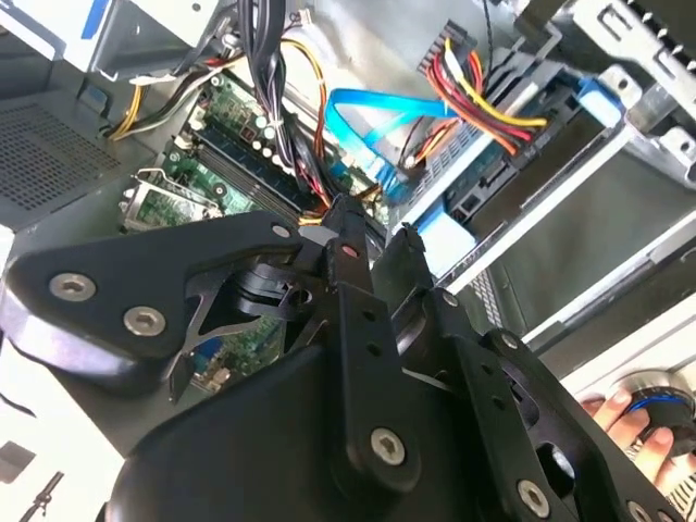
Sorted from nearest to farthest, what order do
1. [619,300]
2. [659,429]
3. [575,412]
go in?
[575,412], [619,300], [659,429]

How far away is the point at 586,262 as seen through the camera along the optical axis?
23.8 cm

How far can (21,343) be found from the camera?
0.209ft

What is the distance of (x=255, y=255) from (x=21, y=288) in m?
0.047

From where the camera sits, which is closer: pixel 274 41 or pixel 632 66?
pixel 632 66

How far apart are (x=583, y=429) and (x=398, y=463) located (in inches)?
2.23

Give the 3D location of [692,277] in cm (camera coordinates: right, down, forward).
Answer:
(13.9, 0.8, 17.1)

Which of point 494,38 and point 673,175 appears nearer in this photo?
point 673,175

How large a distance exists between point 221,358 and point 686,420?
0.431 m

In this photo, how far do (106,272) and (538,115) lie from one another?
16.7cm

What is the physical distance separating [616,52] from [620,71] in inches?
0.51

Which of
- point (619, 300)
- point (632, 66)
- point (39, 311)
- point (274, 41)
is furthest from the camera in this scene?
point (274, 41)

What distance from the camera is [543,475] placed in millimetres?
70

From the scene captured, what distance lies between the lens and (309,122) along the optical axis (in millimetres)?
330

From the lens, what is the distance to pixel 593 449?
0.087 metres

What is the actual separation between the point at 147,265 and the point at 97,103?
0.332 metres

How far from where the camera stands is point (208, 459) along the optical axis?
56 mm

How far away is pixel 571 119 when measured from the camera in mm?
169

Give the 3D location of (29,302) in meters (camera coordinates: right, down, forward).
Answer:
(-0.046, 0.006, 0.062)

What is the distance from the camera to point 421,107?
8.57 inches

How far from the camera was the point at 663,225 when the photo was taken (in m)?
0.198

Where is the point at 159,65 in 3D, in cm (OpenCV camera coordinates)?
(-9.6, -10.0, 22.1)
